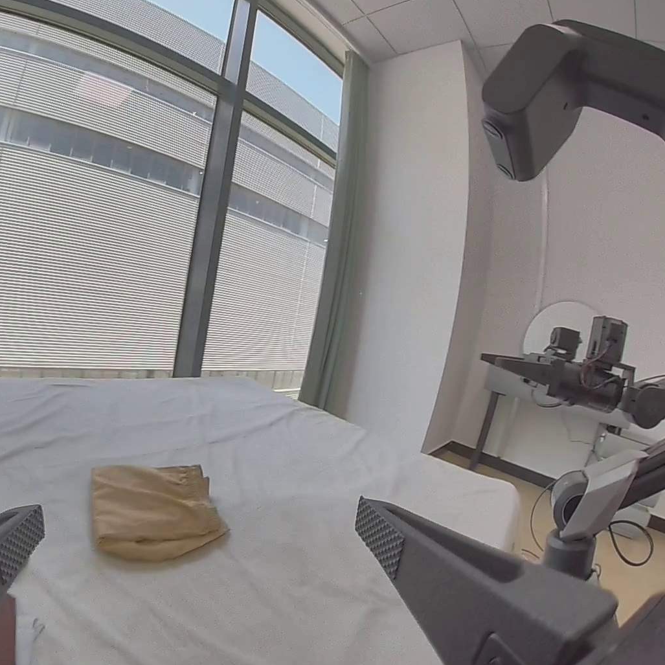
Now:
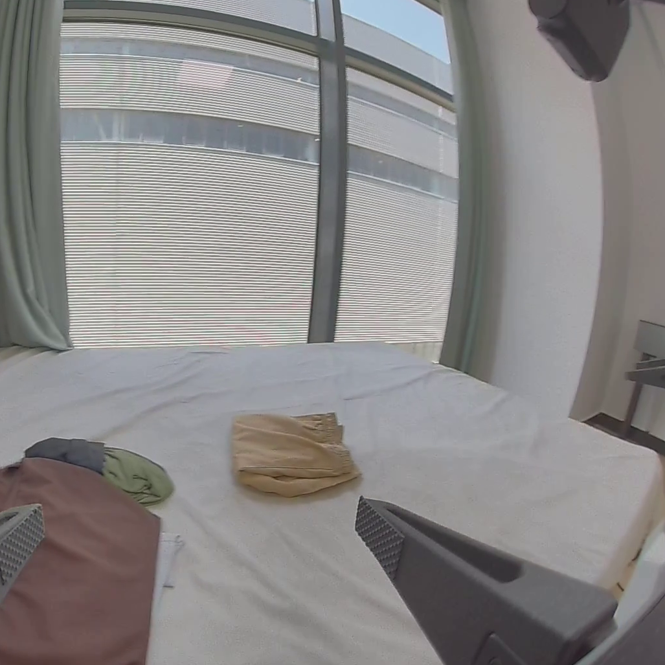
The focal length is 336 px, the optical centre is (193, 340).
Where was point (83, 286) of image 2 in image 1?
out of view
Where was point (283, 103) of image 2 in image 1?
[174, 132]
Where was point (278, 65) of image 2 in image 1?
[177, 95]
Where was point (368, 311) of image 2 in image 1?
[231, 342]
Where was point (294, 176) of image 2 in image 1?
[175, 204]
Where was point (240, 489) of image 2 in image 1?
[101, 557]
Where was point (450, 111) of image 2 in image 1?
[329, 165]
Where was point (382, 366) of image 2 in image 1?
[246, 403]
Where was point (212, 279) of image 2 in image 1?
[78, 304]
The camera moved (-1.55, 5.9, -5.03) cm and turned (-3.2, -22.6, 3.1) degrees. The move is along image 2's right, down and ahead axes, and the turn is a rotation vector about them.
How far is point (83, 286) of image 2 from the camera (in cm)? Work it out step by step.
Match in image 1: out of view, so can't triangulate
Depth ≈ 145.1 cm
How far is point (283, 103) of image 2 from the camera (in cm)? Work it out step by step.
Match in image 1: (174, 132)
Lens distortion: too large to triangulate
Depth ≈ 151.9 cm
